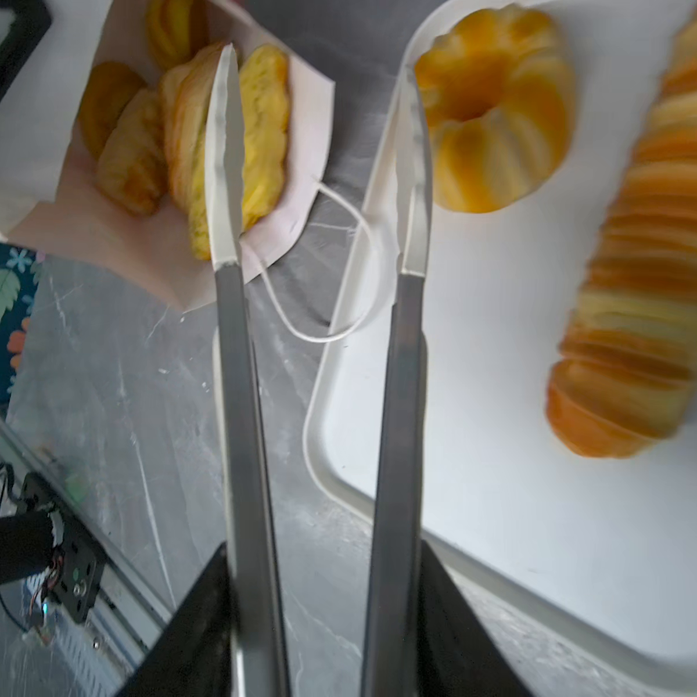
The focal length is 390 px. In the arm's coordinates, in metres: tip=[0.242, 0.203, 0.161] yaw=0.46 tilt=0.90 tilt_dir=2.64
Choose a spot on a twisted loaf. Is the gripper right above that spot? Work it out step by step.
Twisted loaf: at (672, 241)
Where the gripper would land: (317, 560)
Offset right in the picture ~ 0.092 m
Offset up in the picture ~ 0.095 m
Picture right, in the arm's axes = (cos(yaw), sin(yaw)) = (cos(0.46), sin(0.46)) = (0.896, 0.444)
Picture up, in the arm's axes = (-sin(yaw), cos(yaw)) = (-0.444, 0.896)
Move = offset right * picture right + offset up * picture up = 0.092 * (0.896, 0.444) + 0.095 * (-0.444, 0.896) = (0.040, 0.126) m
Goal = tip + move = (0.242, 0.203) + (0.040, 0.126) = (0.282, 0.329) m
Length of the move = sqrt(0.040**2 + 0.126**2) = 0.132 m
Lined up (within 0.02 m)? 0.132 >= 0.02, so no
